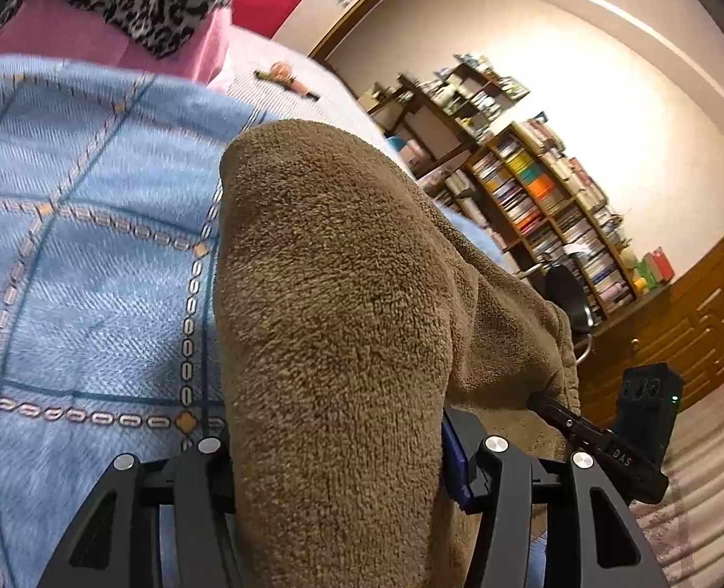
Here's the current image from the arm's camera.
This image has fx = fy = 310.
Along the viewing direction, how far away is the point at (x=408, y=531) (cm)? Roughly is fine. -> 6
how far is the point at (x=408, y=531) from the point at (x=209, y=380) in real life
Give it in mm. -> 145
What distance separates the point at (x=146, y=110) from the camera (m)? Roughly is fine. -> 0.20
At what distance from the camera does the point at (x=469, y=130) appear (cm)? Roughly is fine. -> 221
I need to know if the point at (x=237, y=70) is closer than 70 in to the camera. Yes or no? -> yes
